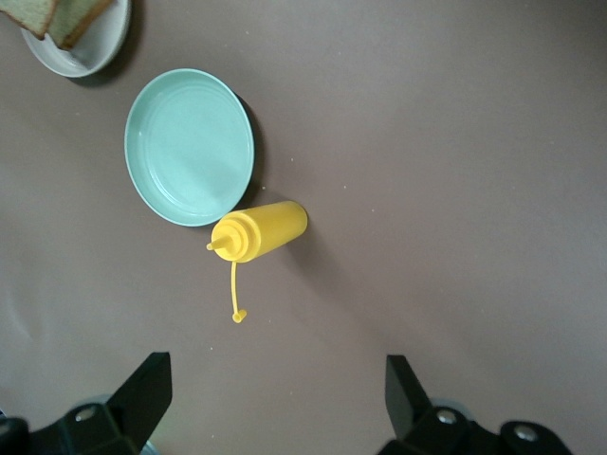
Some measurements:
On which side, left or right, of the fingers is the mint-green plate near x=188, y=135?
To line up with the mint-green plate, the gripper must shift left.
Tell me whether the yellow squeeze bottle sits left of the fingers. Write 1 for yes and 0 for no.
1
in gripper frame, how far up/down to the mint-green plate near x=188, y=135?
The up/down offset of the mint-green plate near x=188, y=135 from the tool axis, in the tool frame, is 14.7 centimetres up.
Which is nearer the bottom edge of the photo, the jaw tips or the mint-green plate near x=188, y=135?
The jaw tips are nearer the bottom of the photo than the mint-green plate near x=188, y=135.
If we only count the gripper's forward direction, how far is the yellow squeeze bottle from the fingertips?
Looking down the gripper's axis, the fingertips are behind the yellow squeeze bottle by 17.8 centimetres.
